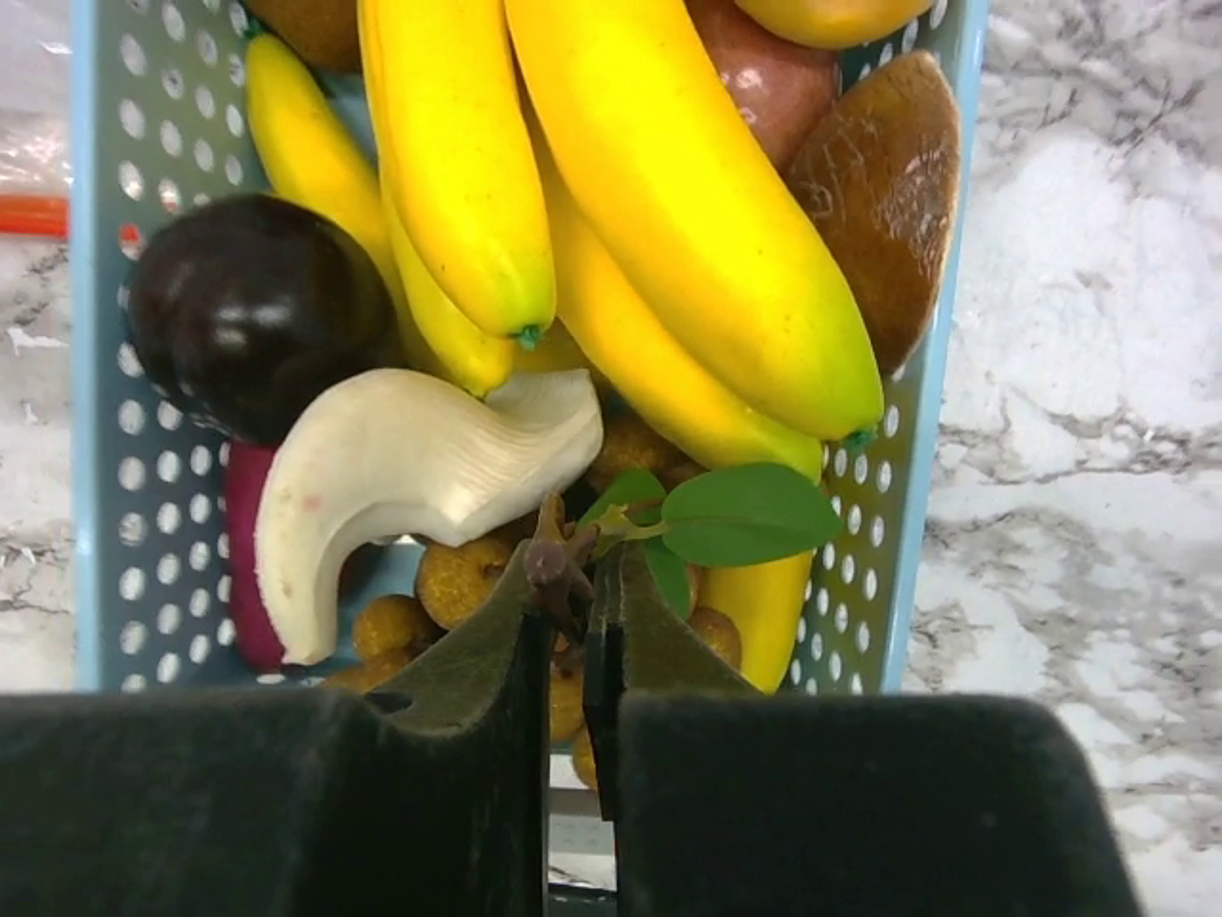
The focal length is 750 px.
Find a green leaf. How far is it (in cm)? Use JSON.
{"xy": [749, 514], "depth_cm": 15.9}
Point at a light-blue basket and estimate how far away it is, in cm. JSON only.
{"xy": [159, 75], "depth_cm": 19.2}
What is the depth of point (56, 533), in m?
0.27
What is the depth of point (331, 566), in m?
0.16
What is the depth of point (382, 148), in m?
0.16
